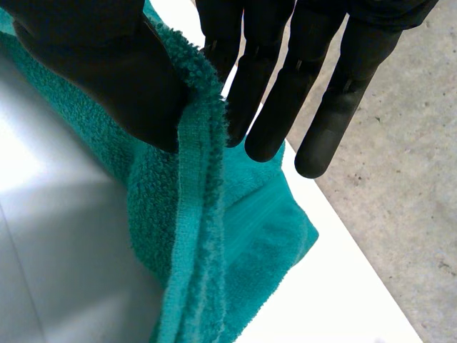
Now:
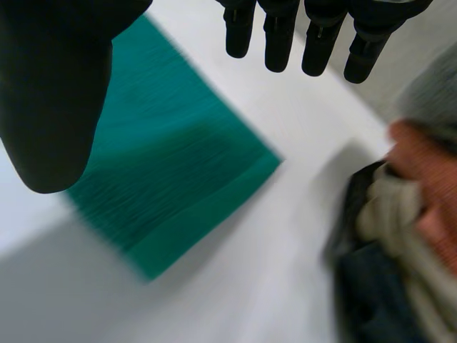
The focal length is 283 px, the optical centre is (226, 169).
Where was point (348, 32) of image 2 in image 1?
[368, 192]
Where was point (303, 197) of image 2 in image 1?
out of view
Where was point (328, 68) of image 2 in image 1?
[341, 221]
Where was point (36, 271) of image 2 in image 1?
out of view
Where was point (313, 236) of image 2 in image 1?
out of view
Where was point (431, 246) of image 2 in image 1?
out of view
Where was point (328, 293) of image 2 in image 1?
out of view
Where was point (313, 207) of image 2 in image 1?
out of view
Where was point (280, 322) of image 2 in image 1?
out of view
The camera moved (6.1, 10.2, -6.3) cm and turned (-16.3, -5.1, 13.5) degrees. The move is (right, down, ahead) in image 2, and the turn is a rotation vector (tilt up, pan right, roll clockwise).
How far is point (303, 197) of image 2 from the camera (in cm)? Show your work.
Same point in image 1: out of view, so can't triangulate
Depth by eye ~ 29.3 cm
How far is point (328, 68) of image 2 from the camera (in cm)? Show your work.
Same point in image 1: (341, 221)
Lens distortion: small
Without the rotation = (341, 221) rotated by (16.3, 5.1, -13.5) degrees = (372, 108)
Disparity in x = 372 - 328 = 44 px
Pixels from centre = 372 - 226 = 146 px
Depth = (focal length * move right - pixels from centre * move ahead) / disparity = (283 * 6.1 - 146 * (-6.3)) / 44 = (1726.3 - (-919.8)) / 44 = 2646.1 / 44 = 60.1 cm
